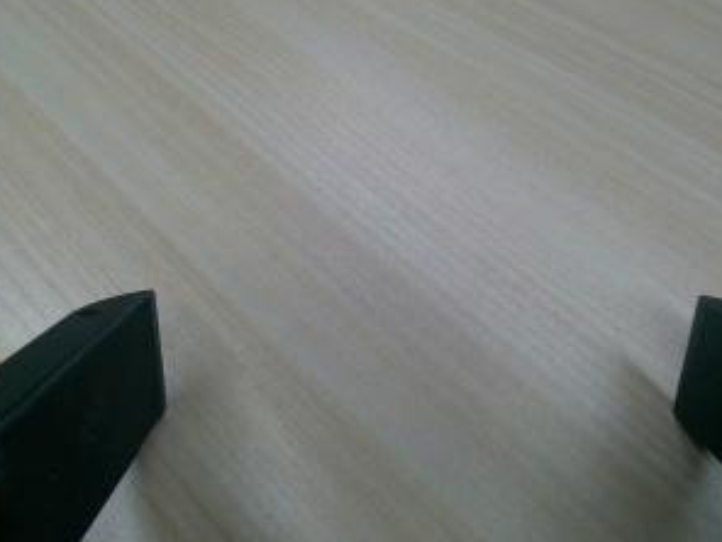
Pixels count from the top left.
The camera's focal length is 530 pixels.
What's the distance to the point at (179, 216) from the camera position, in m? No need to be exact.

0.11 m.

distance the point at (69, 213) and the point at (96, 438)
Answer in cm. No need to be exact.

7 cm.

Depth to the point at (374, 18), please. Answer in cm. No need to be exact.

14 cm.

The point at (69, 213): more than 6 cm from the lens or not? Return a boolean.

True

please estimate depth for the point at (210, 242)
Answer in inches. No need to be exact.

4 in.

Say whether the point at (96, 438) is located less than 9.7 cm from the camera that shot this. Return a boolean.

True

